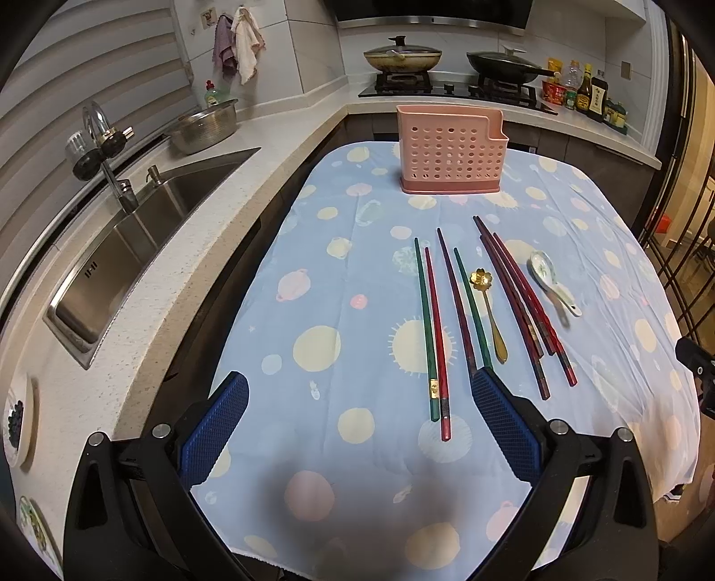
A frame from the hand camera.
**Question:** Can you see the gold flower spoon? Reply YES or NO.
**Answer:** YES

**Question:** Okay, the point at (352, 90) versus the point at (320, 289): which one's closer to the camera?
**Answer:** point at (320, 289)

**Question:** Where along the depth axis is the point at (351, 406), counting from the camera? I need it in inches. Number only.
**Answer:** 9.3

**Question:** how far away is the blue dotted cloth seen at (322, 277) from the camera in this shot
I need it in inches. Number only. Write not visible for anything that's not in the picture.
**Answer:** 13.4

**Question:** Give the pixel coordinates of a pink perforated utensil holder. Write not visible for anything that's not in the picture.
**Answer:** (452, 150)

